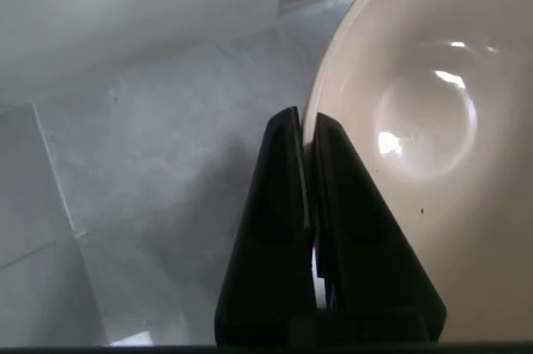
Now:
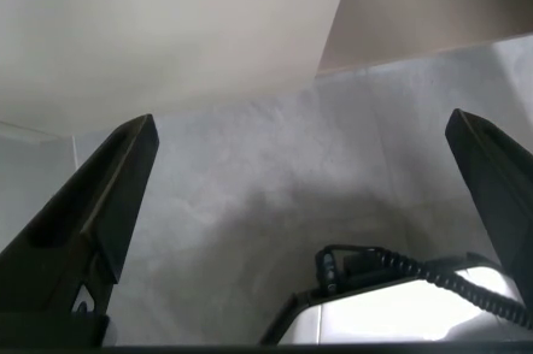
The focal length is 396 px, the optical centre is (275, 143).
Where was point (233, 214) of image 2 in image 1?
[213, 166]
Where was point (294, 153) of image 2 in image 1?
[268, 97]
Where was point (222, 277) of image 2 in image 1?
[209, 229]
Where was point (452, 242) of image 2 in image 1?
hidden
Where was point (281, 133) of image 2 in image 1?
[252, 77]
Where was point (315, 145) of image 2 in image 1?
[289, 86]
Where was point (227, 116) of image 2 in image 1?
[194, 65]
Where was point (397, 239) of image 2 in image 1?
hidden
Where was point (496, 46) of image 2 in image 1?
out of view
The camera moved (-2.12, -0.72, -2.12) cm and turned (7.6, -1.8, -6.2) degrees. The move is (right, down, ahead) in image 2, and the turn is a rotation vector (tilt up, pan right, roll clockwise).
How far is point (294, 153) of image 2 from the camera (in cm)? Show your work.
Match in image 1: (268, 97)
Lens distortion: small
With the camera's turn undone = (268, 97) rotated by (-7.6, 1.8, 6.2) degrees = (283, 150)
Disparity in x = 283 - 294 = -11 px
Pixels from centre = 283 - 275 = 8 px
Depth = (focal length · move right - pixels from centre · move ahead) / disparity = (396 · (-2.12) - 8 · (-2.12)) / (-11) = (-839.52 - (-16.96)) / (-11) = -822.56 / (-11) = 74.8 cm
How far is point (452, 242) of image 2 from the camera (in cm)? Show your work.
Match in image 1: hidden, so can't triangulate
Depth by eye ≈ 72.3 cm
